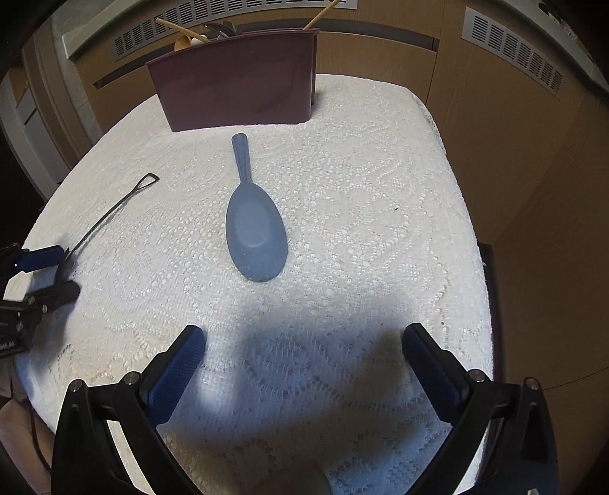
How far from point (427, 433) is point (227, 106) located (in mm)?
312

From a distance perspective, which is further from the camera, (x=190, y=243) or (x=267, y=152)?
(x=267, y=152)

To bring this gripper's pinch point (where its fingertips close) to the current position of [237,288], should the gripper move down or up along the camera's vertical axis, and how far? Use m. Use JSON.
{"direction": "up", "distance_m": 0.020}

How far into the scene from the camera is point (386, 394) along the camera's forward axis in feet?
0.306

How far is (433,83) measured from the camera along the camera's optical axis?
0.303 meters

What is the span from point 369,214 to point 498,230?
0.720 meters

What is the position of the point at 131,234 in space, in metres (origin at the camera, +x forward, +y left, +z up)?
(0.147, 0.134, 0.018)

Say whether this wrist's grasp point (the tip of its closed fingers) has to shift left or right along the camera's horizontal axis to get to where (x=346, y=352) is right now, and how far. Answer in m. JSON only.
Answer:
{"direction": "right", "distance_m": 0.020}

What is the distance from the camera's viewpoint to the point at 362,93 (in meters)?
0.279

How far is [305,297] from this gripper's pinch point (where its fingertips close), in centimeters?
1.8

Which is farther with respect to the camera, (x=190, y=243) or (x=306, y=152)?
(x=306, y=152)

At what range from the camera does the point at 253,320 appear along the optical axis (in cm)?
11.5

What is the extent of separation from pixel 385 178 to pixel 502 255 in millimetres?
723

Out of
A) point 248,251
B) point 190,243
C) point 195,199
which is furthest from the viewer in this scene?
point 195,199

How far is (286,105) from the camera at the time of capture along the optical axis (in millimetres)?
200

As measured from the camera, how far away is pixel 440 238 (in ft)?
0.460

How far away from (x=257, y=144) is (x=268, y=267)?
0.136 m

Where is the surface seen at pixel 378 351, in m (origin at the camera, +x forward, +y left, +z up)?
(0.105, -0.037, -0.046)

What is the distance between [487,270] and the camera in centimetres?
65.7

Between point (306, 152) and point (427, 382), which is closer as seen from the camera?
point (427, 382)

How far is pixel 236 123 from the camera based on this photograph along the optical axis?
0.728 feet

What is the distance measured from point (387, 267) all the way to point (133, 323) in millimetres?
157

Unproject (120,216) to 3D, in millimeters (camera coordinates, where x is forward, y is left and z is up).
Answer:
(158, 161, 37)

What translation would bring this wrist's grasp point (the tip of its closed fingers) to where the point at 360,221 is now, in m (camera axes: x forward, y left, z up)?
(0.018, -0.036, 0.061)

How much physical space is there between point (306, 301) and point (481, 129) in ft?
1.763

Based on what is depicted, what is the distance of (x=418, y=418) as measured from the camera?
0.085 m

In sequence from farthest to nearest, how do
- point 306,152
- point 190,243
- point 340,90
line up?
point 340,90, point 306,152, point 190,243
